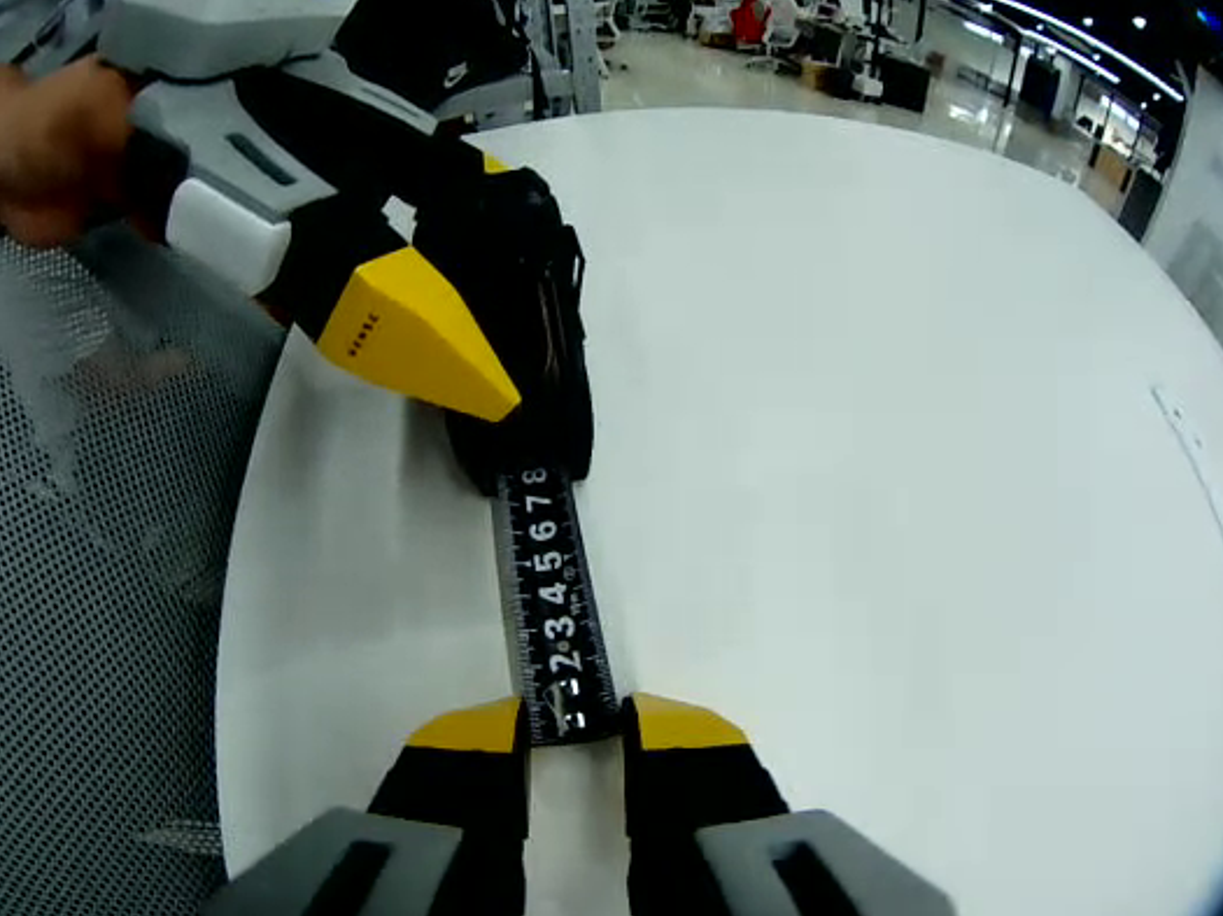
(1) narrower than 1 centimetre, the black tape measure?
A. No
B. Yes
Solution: A.
